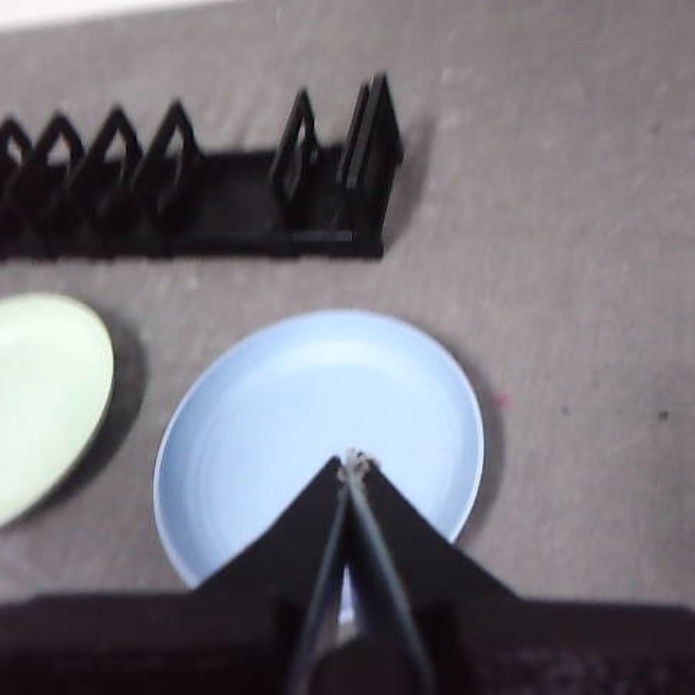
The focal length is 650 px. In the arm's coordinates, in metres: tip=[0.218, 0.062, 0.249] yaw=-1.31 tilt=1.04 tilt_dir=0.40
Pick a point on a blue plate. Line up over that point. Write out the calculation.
Blue plate: pixel (316, 420)
Where the gripper would land: (457, 689)
Error right in the image ≈ -0.077 m
Error up in the image ≈ 0.156 m
Image right, in the arm's axes = (cos(yaw), sin(yaw)) = (cos(-1.31), sin(-1.31)) = (0.258, -0.966)
Image up, in the arm's axes = (-sin(yaw), cos(yaw)) = (0.966, 0.258)
Move = error right * image right + error up * image up = -0.077 * (0.258, -0.966) + 0.156 * (0.966, 0.258) = (0.131, 0.115) m
Target = tip + move = (0.218, 0.062) + (0.131, 0.115) = (0.349, 0.177) m
Length of the move = sqrt(0.131^2 + 0.115^2) = 0.174 m
Lined up before moving (within 0.02 m)? 0.174 >= 0.02, so no
